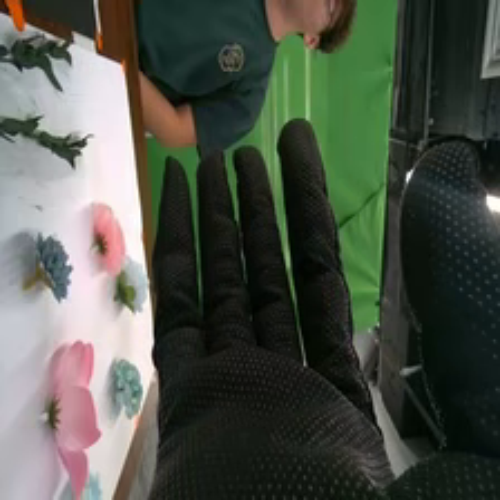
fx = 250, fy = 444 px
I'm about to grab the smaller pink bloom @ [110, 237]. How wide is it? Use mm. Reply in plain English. To grasp the smaller pink bloom @ [110, 237], the gripper must open about 32 mm.
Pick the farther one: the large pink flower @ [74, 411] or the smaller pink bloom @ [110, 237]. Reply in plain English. Of the two, the large pink flower @ [74, 411] and the smaller pink bloom @ [110, 237], the farther is the smaller pink bloom.
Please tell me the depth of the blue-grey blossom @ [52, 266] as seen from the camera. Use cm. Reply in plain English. From where the picture was taken, the blue-grey blossom @ [52, 266] is about 19 cm away.
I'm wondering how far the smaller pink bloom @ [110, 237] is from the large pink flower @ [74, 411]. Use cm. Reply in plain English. The straight-line distance between the large pink flower @ [74, 411] and the smaller pink bloom @ [110, 237] is 11 cm.
